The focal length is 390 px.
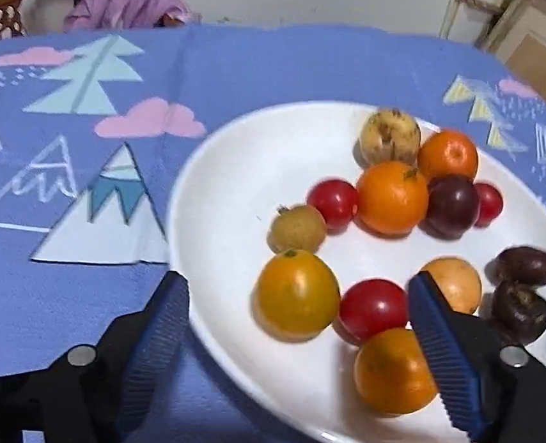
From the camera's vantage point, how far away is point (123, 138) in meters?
0.275

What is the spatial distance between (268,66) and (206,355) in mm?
288

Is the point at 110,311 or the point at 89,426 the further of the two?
the point at 110,311

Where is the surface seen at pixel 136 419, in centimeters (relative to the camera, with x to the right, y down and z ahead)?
(-2.9, 4.3, 7.3)

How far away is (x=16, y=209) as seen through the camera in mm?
221

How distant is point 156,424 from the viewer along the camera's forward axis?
6.17 inches

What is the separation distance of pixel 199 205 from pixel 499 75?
47.1 centimetres

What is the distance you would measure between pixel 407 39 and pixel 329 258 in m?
0.404

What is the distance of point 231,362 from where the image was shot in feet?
0.449

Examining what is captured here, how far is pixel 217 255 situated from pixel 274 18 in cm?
117.9

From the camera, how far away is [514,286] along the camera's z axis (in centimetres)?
19.3

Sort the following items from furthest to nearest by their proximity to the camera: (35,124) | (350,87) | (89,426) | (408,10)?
(408,10) → (350,87) → (35,124) → (89,426)

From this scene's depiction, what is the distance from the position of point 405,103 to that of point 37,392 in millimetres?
385

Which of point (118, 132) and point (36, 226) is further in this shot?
point (118, 132)

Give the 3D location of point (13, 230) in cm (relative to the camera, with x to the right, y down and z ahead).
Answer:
(-16.4, 1.0, 21.0)

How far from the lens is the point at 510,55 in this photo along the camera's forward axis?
112.5 cm

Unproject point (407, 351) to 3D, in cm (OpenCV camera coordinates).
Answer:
(5.1, 5.1, 14.0)

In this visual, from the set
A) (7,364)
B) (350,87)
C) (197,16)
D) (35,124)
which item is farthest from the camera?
(197,16)

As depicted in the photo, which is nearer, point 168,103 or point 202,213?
point 202,213

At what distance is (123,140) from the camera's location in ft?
0.899

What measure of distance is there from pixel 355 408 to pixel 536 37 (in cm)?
140.7

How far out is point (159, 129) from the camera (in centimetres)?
28.5

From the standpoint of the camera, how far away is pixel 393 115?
25.7 centimetres
